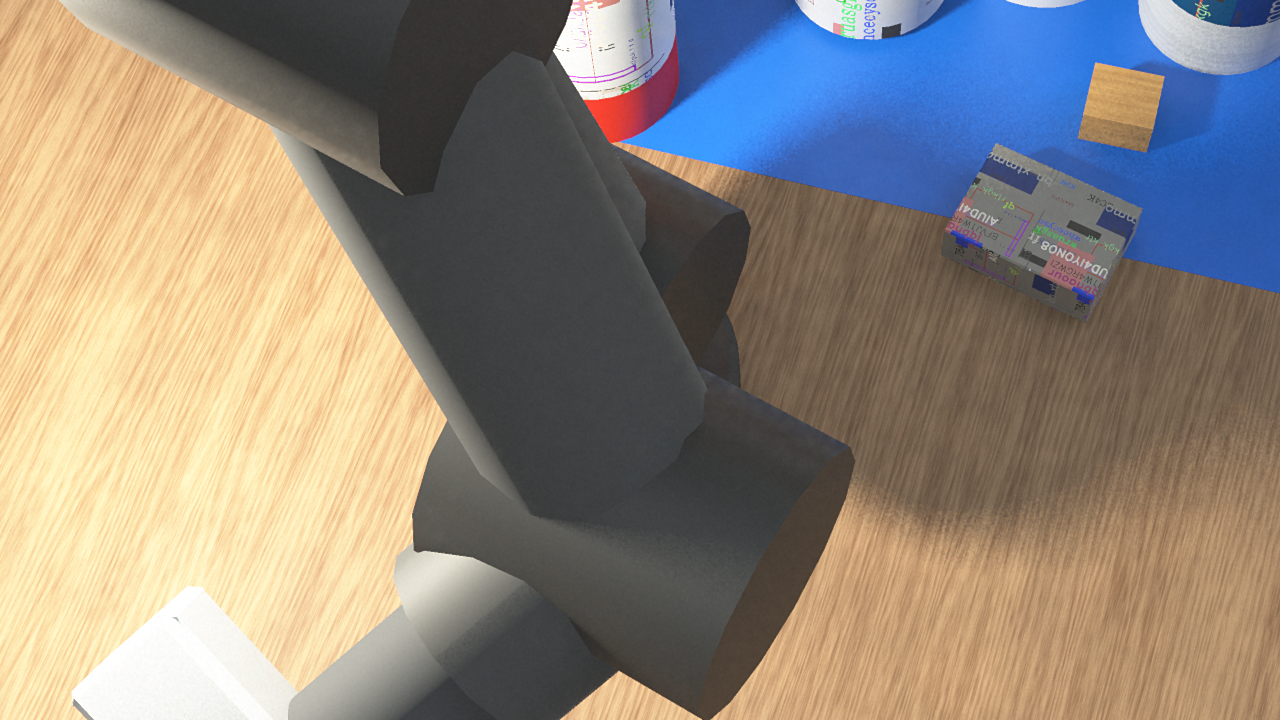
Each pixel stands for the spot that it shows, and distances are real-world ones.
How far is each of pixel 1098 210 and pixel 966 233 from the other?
60 mm

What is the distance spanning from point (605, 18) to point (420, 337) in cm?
36.5

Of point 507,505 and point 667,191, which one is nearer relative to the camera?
point 507,505

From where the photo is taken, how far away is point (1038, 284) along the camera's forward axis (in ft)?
3.153

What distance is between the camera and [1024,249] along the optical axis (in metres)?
0.959

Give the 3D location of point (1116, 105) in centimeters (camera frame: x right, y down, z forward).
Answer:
(22.0, -11.8, 99.2)

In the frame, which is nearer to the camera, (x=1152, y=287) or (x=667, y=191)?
(x=667, y=191)

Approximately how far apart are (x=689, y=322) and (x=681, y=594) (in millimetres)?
233

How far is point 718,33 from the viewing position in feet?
3.435

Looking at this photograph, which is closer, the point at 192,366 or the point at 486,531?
the point at 486,531

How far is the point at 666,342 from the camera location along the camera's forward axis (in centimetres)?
62.7

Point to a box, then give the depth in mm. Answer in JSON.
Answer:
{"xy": [1040, 232], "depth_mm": 962}

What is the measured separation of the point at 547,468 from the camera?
61.9 cm

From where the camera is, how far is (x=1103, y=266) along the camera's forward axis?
3.126 feet

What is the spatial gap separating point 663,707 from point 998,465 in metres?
0.182

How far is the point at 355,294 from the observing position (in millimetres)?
998

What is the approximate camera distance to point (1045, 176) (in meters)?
0.974

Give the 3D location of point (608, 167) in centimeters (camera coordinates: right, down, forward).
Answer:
(-1.1, -6.6, 73.6)
